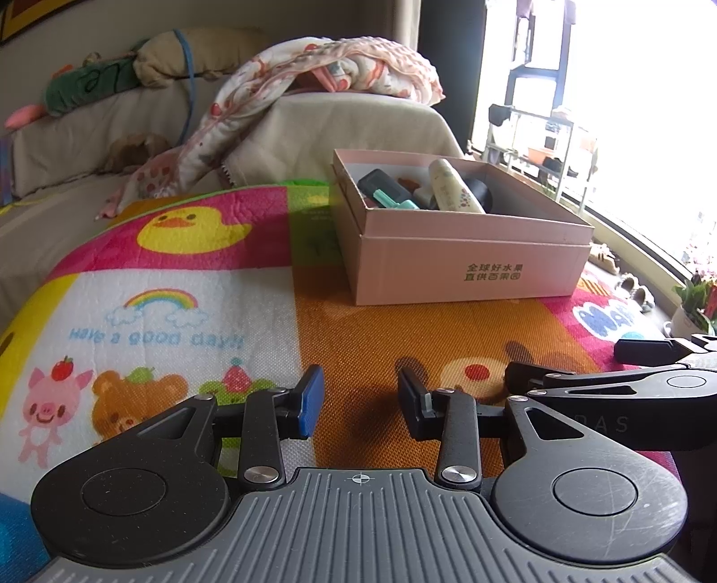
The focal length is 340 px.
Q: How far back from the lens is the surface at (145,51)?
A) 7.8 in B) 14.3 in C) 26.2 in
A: C
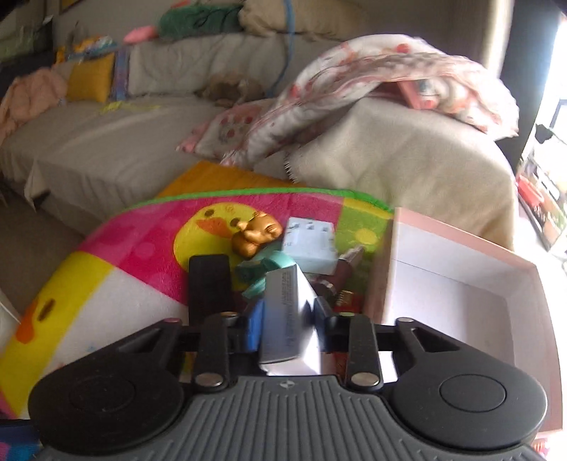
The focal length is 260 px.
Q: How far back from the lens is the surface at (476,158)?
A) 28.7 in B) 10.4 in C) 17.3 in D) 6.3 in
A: B
